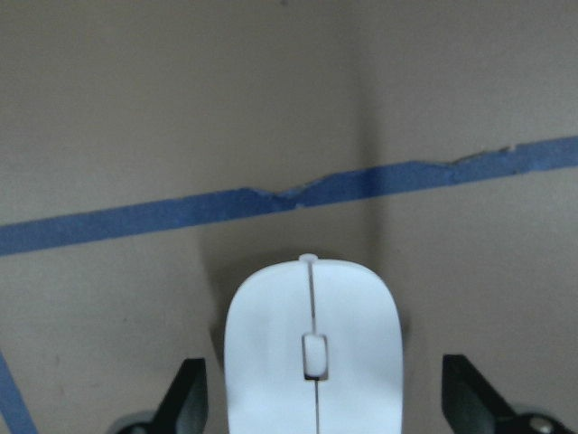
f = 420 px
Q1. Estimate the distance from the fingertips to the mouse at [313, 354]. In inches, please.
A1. 1.4 inches

